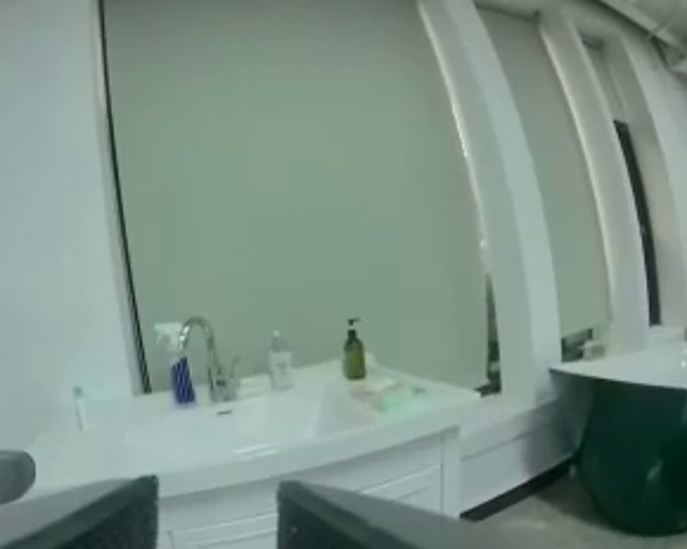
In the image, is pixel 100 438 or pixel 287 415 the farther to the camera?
pixel 287 415

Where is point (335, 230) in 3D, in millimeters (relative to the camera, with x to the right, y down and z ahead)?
(-29, -171, 1428)

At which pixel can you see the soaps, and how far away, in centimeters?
(401,391), 86.7 centimeters

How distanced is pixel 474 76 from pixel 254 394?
1.68 metres

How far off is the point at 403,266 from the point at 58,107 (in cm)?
144.7

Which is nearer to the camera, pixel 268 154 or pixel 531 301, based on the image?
pixel 268 154

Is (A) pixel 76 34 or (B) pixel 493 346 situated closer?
(A) pixel 76 34

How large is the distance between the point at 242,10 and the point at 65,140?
1001 mm

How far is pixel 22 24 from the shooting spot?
831 millimetres

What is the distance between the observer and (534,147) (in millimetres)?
1976

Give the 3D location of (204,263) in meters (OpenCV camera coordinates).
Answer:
(-0.480, -0.043, 1.188)

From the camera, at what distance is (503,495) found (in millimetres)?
1439

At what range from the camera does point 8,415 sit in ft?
2.30

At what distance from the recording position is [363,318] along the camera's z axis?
145.8cm

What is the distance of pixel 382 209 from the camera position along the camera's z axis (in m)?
1.53

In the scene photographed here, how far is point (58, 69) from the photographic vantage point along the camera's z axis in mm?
882

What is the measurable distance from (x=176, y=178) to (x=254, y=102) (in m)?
0.45

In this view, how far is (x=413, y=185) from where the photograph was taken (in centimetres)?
161.6
